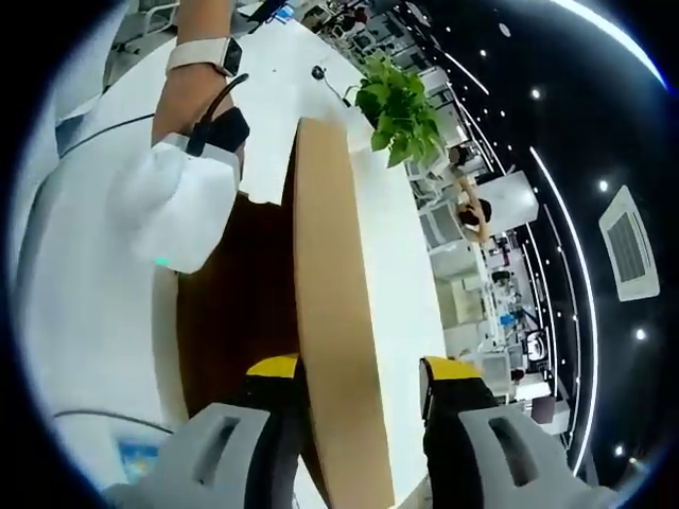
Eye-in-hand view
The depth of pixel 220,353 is 0.222m.
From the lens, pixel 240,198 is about 0.234m away.
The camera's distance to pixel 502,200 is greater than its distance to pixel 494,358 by 2.638m.
